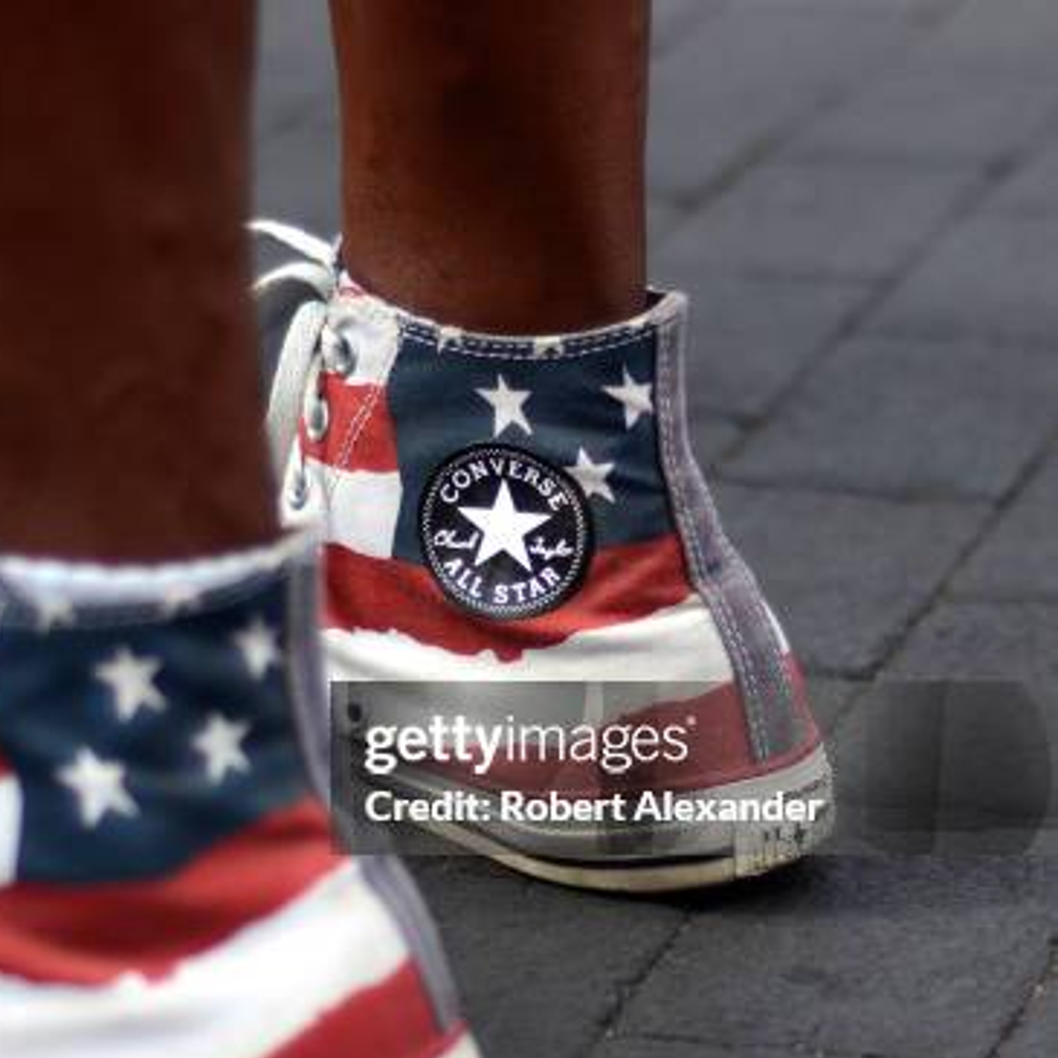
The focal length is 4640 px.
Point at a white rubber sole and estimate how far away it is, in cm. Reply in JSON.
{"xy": [668, 839], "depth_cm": 136.7}
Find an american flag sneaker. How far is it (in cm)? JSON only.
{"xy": [543, 584], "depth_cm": 138.7}
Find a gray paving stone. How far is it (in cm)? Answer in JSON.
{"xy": [844, 960], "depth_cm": 133.6}
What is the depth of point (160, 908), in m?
1.169
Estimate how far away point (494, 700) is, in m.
1.394
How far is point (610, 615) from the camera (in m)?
1.380
